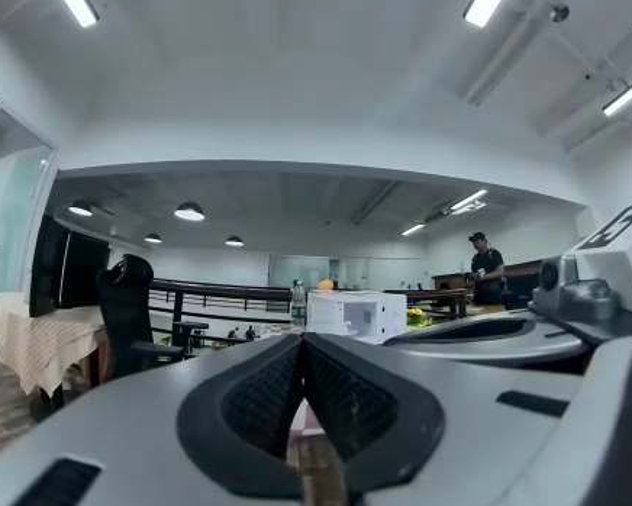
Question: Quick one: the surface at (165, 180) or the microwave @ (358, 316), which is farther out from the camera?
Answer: the surface at (165, 180)

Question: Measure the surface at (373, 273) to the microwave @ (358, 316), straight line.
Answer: roughly 458.8 cm

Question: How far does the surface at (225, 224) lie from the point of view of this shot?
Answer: roughly 533.5 cm

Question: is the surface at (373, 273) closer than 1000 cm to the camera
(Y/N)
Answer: Y

